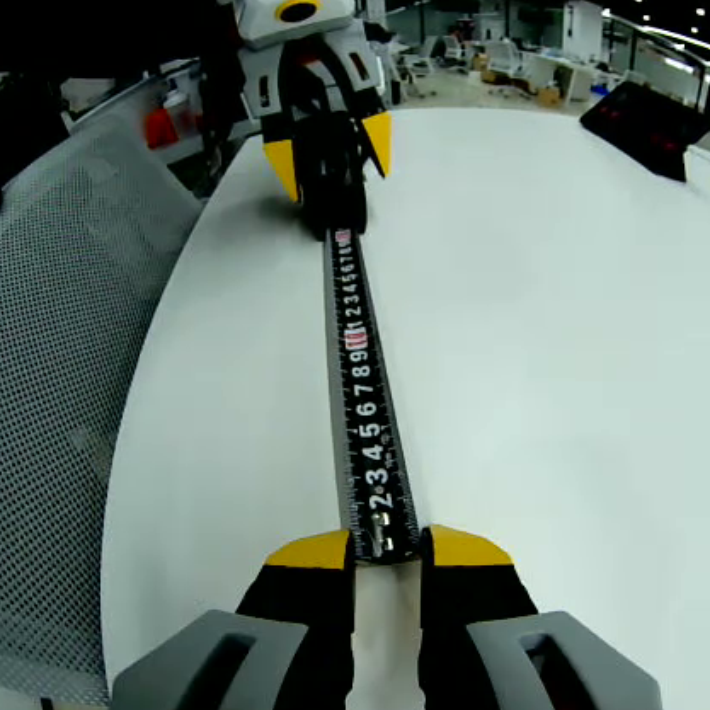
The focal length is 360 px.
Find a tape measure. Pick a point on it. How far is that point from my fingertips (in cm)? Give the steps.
Where the fingertips would meet: at (399, 515), depth ≈ 12.5 cm
Tape measure: at (382, 523), depth ≈ 11.5 cm
Forward = object depth - fingertip depth = 11.5 - 12.5 = -1.0 cm
Right of the fingertips ≈ -0.6 cm
Down from the fingertips ≈ -0.2 cm
Total distance = sqrt(forward^2 + right^2 + down^2) = sqrt((-1.0)^2 + (-0.6)^2 + (-0.2)^2) = 1.2 cm
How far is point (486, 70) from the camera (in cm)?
283.2
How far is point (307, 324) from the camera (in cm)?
19.7
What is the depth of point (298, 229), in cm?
26.5
